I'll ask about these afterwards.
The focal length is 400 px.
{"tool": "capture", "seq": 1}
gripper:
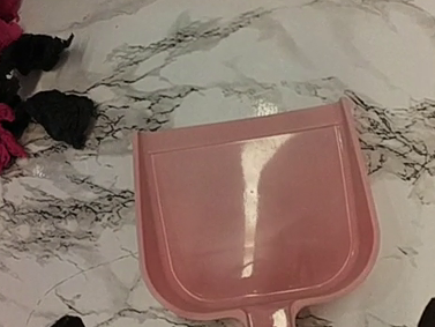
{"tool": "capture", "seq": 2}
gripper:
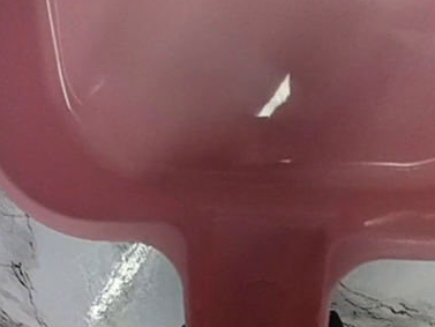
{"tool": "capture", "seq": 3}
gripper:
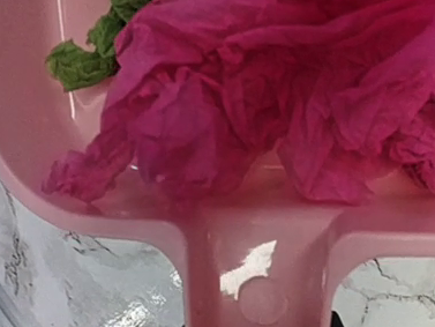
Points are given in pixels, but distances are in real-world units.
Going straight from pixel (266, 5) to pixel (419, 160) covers 1.7 inches.
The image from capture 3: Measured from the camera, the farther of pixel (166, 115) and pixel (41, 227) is pixel (41, 227).
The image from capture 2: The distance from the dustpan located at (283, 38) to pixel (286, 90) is 0.5 inches.
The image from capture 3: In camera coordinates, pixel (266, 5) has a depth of 2.8 inches.
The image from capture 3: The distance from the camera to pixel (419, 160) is 2.9 inches.
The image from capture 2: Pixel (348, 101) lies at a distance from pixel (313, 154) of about 0.6 inches.
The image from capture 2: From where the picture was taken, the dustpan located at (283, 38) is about 3.4 inches away.
